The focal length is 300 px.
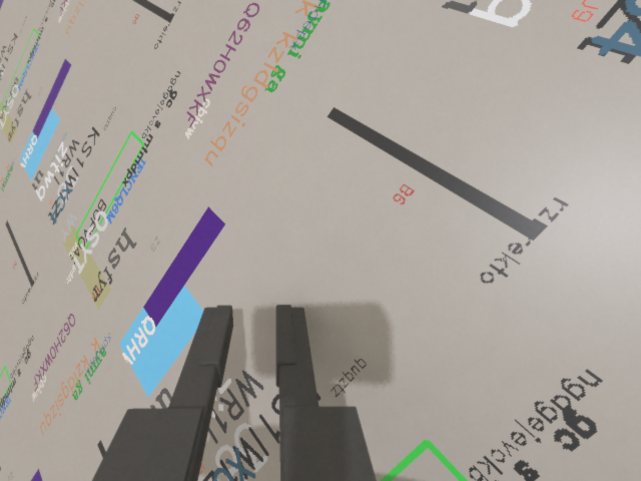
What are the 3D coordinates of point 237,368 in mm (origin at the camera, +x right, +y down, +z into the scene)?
(-47, 71, 163)

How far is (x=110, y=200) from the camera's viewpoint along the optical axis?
224 mm

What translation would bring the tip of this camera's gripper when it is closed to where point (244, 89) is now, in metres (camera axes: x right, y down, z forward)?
(-0.015, -0.130, 0.038)

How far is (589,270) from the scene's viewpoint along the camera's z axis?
0.380 feet

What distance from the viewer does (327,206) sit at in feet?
0.505

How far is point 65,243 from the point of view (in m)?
0.244

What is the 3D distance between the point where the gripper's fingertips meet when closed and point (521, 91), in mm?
146

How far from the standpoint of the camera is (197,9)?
0.682 feet

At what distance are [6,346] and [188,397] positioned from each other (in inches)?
12.96

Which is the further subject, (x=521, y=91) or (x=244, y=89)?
(x=244, y=89)

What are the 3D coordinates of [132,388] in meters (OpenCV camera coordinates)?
(-0.130, 0.102, 0.192)

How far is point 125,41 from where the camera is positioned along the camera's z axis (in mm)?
240

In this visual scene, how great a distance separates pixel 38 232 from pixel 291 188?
28.3 cm

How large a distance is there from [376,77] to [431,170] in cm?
5.5

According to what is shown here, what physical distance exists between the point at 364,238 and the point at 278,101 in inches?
3.72

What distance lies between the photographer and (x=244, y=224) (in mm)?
172

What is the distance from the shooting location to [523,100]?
129mm

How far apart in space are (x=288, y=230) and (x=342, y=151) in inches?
1.90

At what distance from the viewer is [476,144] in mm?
133

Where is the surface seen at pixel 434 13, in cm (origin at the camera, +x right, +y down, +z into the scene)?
(5.0, -10.3, 14.5)

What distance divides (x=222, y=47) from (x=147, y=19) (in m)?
0.099
